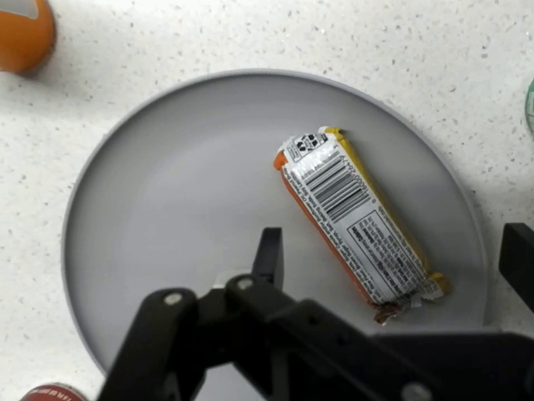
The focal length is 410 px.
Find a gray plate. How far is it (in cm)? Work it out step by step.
Pixel: (179, 194)
Edges: (64, 232), (460, 188)
Size in pixels = sqrt((460 - 64)^2 + (232 - 188)^2) = 398 px
Actual size: about 24.1 cm
Depth = focal length * actual size / size in pixels = 410 * 24.1 / 398 = 24.8 cm
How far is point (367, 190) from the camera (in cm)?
21.9
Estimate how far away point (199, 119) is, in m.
0.238
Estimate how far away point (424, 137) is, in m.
0.219
